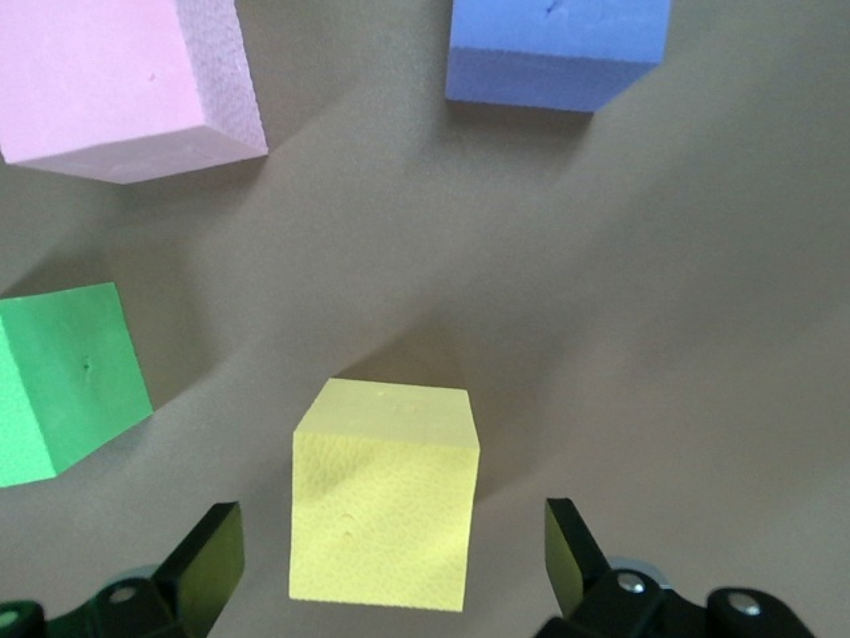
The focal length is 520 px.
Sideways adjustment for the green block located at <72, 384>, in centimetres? 11.6 centimetres left.
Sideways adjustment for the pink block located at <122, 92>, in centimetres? 7.7 centimetres left.
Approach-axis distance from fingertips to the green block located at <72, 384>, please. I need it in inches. 0.9 inches.
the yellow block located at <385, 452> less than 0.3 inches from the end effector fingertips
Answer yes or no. No.
